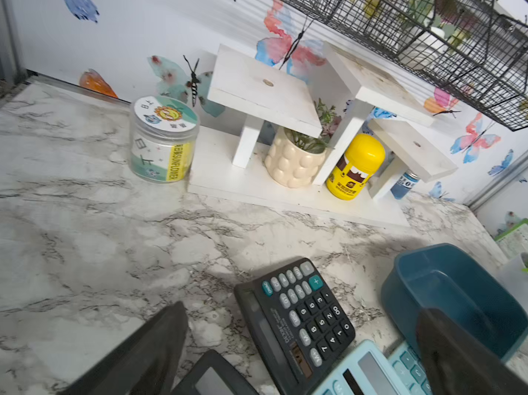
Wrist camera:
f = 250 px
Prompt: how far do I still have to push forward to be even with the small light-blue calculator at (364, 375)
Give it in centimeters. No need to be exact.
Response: 10 cm.

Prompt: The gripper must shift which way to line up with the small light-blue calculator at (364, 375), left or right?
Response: Right.

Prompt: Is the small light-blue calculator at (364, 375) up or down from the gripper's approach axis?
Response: Down.

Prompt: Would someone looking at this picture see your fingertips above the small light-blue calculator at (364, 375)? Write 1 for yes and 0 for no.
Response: 1.

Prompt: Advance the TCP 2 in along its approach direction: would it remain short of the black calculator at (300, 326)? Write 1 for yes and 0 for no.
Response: 1

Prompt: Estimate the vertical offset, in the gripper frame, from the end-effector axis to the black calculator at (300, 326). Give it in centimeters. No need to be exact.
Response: 19 cm down.

